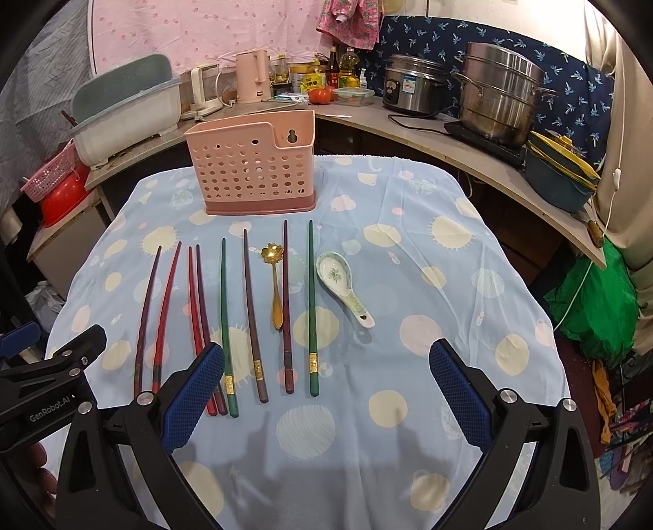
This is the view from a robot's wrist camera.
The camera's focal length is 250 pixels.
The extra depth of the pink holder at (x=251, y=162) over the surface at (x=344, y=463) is 0.158m.
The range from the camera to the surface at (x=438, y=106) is 0.814m.
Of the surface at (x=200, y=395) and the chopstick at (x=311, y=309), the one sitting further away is the chopstick at (x=311, y=309).
